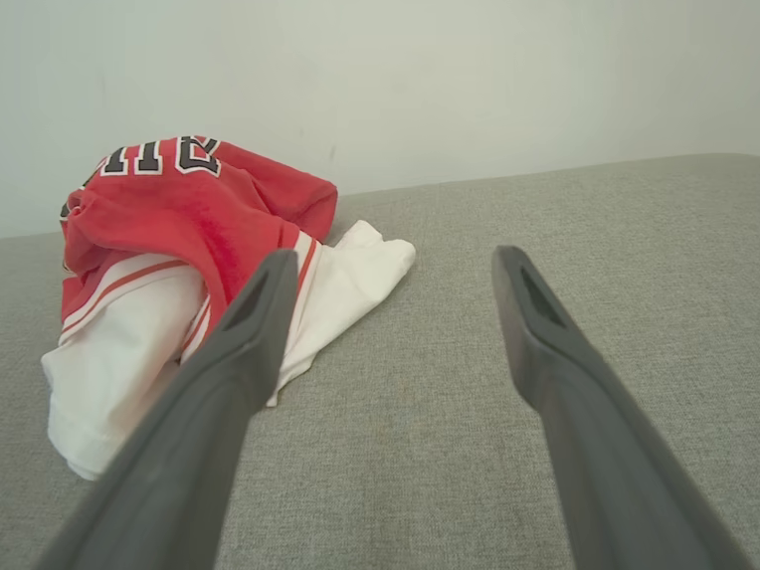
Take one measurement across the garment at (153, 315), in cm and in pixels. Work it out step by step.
Actual span ≈ 21.0 cm
Edge pixels: (49, 416), (301, 173)
Span in pixels = √((301 - 49)² + (416 - 173)²) = 350 px
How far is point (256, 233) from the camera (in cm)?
27.2
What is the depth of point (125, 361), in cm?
23.4
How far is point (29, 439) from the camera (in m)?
0.25
